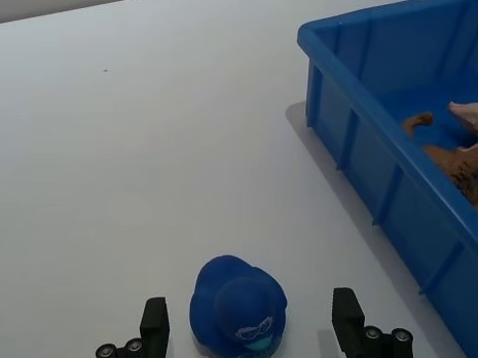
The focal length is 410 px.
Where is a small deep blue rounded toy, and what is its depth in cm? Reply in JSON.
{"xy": [239, 309], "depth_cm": 16.3}
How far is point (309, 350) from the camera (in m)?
0.197
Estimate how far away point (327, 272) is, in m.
0.223
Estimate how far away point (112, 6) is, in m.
0.437
